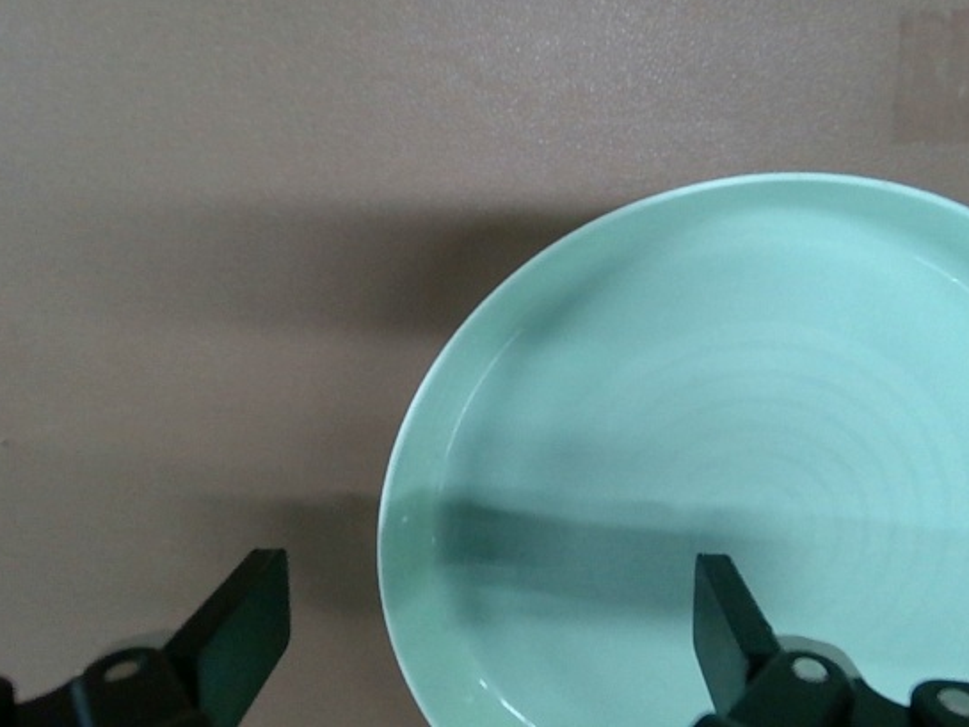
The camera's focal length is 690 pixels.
Approach-axis distance from fingertips to the green plate seen at (763,445), please. Tell me briefly.

Still 0.7cm.

what's the side-to-side gap from the fingers to the green plate seen at (763,445)
Reply in plain English.

6.6cm to the right to line up with the green plate seen at (763,445).

